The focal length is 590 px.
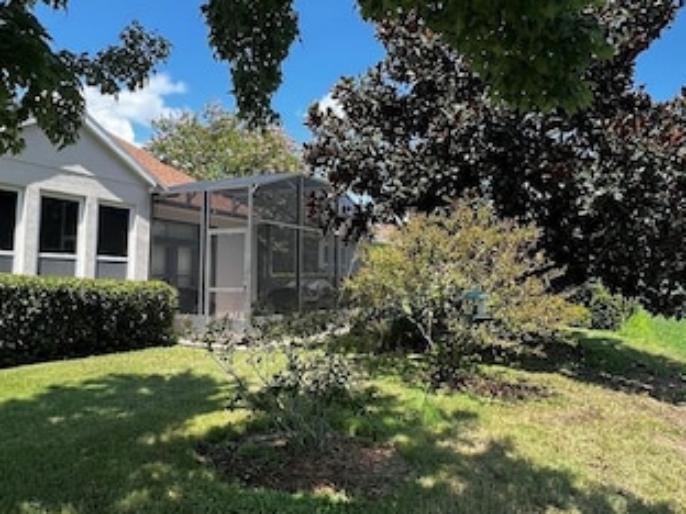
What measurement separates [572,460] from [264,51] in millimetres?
4338

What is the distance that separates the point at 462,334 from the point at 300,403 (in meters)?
3.22

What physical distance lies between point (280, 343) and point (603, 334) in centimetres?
1200

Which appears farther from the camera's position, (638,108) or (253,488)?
(638,108)

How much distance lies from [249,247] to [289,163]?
1785 centimetres

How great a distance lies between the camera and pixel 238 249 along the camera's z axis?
14740mm

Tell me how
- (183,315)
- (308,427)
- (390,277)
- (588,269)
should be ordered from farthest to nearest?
(183,315) → (588,269) → (390,277) → (308,427)

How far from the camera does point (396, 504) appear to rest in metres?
4.05

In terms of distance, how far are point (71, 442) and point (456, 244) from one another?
484 cm

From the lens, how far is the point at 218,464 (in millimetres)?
4621

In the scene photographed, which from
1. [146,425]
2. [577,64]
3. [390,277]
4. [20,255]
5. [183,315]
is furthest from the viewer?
[183,315]

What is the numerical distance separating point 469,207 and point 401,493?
5167 mm

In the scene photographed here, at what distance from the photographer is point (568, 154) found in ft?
29.1

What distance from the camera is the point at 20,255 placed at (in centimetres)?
1130

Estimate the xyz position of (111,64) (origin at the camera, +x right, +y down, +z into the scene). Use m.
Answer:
(-2.41, -2.00, 5.87)

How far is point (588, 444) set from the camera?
5.63 m

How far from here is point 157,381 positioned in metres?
8.02

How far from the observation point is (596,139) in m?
8.78

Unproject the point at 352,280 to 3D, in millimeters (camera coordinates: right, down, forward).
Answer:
(120, 318, 8394)

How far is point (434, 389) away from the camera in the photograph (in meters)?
7.45

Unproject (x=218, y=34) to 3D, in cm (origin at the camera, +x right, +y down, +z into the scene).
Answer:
(-105, -188, 480)

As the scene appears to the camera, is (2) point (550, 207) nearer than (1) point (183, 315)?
Yes

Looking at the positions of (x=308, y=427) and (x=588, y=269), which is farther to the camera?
(x=588, y=269)
